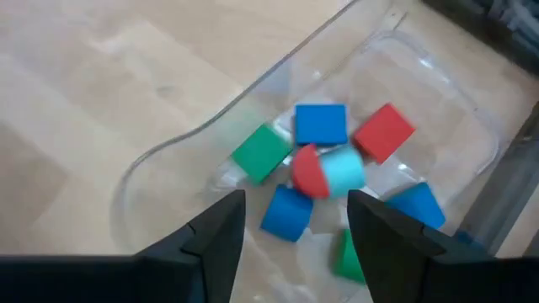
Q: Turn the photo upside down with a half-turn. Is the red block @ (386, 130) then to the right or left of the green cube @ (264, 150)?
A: left
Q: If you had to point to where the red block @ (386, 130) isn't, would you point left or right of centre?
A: left
